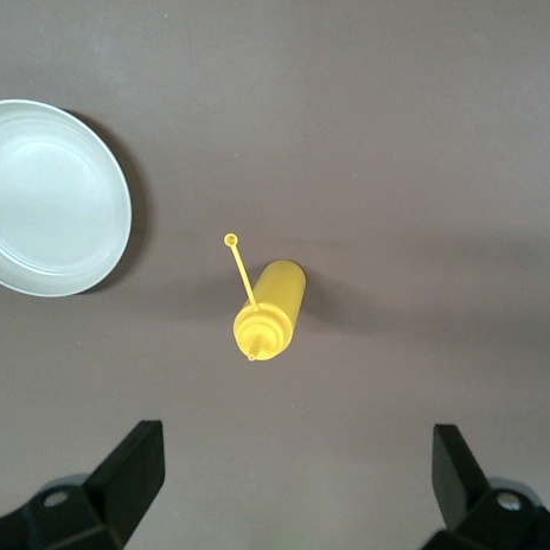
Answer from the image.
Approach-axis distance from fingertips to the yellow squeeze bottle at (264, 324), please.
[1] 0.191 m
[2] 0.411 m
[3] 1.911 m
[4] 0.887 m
[1] 0.191 m
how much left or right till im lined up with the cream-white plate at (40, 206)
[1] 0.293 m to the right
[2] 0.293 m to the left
[2] 0.293 m to the left
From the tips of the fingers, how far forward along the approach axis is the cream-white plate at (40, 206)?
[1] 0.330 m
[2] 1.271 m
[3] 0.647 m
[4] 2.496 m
[1] 0.330 m
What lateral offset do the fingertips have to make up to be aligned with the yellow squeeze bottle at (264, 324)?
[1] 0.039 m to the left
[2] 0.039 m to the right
[1] 0.039 m to the left
